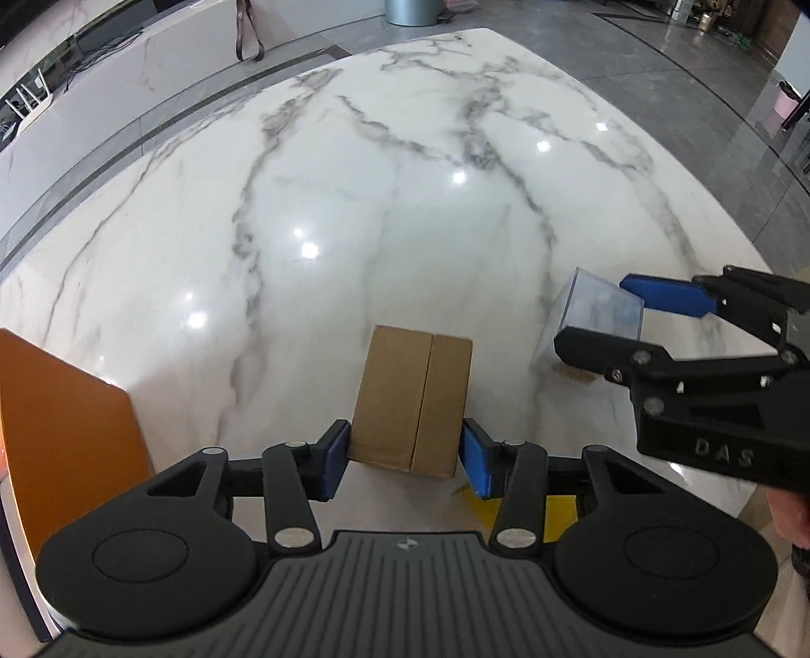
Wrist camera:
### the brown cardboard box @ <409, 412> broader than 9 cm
no

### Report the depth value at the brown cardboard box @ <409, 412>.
140 mm.

